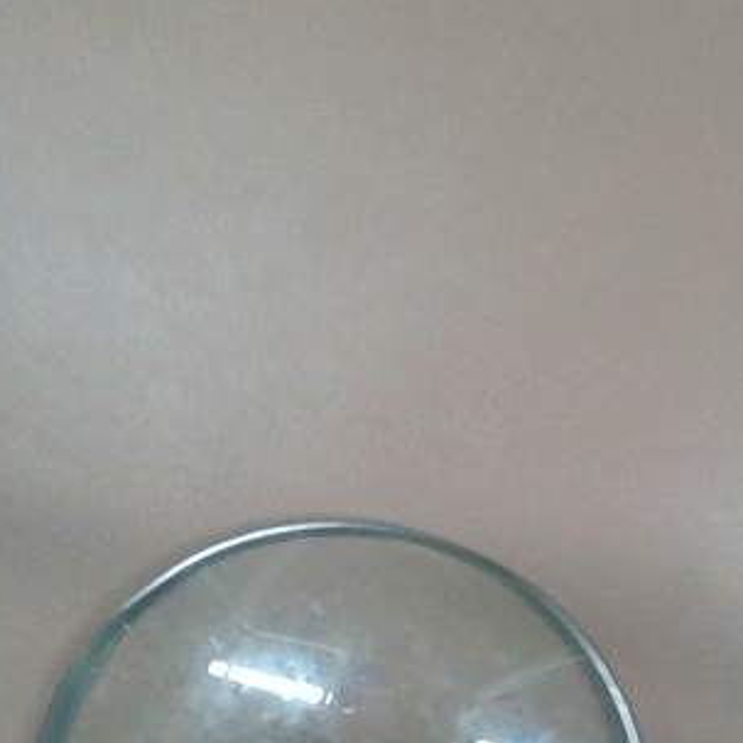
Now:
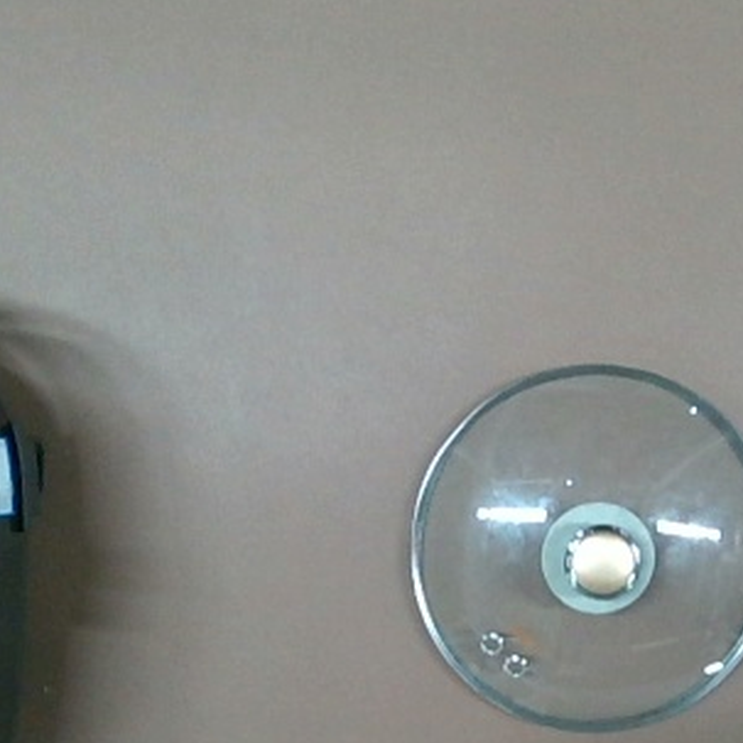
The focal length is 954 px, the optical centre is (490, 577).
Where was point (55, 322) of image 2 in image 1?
out of view
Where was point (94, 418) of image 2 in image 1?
out of view
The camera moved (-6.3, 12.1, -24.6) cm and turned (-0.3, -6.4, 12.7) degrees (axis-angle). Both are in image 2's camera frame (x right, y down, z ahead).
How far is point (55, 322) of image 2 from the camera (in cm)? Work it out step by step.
Match in image 1: out of view, so can't triangulate
Depth ~ 61.4 cm
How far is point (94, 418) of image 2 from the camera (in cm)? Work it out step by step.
Match in image 1: out of view, so can't triangulate
Depth ~ 62.1 cm
